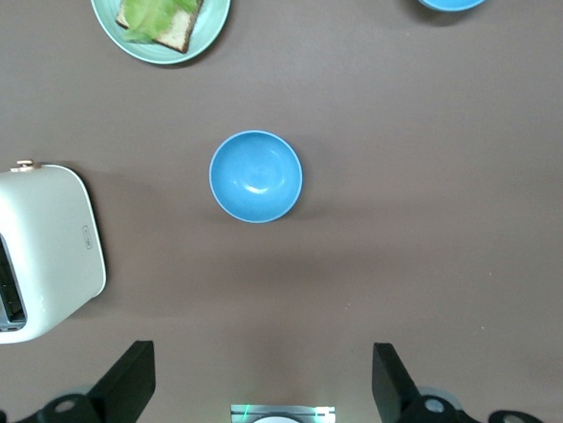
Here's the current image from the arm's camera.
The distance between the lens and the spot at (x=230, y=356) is 26.6 inches.
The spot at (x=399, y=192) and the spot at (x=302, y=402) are 16.8 inches apart.
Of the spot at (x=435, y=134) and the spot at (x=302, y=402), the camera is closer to the spot at (x=435, y=134).
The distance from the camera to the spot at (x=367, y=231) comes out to 23.5 inches.
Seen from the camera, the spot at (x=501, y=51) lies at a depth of 20.3 inches.
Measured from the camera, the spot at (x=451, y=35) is 20.3 inches away.
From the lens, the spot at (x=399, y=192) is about 22.7 inches away.
